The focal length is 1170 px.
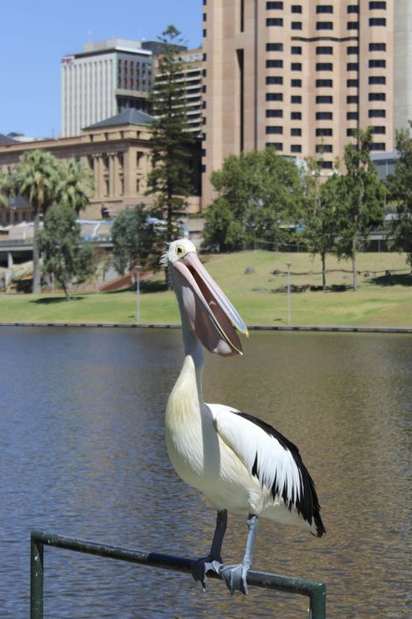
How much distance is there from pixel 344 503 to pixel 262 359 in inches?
1268

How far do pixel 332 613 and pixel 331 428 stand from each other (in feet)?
48.9

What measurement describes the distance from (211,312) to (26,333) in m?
71.7

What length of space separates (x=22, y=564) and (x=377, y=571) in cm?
439

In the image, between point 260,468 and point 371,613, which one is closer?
point 260,468

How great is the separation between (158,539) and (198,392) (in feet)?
29.2

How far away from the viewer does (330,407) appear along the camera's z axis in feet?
104

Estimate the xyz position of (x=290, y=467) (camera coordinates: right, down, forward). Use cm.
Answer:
(56, 104, 768)

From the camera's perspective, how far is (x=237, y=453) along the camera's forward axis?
24.5ft

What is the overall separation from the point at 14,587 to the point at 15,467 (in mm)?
8267

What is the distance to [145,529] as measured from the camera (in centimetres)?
1633

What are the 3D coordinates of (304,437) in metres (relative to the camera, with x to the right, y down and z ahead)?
(2.17, 2.81, 25.66)

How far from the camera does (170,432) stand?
23.7ft

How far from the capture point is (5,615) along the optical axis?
12463 mm

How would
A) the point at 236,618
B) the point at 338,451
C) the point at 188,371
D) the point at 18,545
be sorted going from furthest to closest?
1. the point at 338,451
2. the point at 18,545
3. the point at 236,618
4. the point at 188,371

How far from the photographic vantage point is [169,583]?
14028mm

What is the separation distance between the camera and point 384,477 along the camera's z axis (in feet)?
66.8

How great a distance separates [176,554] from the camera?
14802 millimetres

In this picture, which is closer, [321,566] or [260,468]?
[260,468]

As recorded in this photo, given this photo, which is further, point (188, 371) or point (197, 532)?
point (197, 532)

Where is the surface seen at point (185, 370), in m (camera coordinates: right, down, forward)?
(-0.13, 0.38, 7.30)

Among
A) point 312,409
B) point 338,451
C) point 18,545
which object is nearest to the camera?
point 18,545

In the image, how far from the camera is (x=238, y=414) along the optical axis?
7573mm
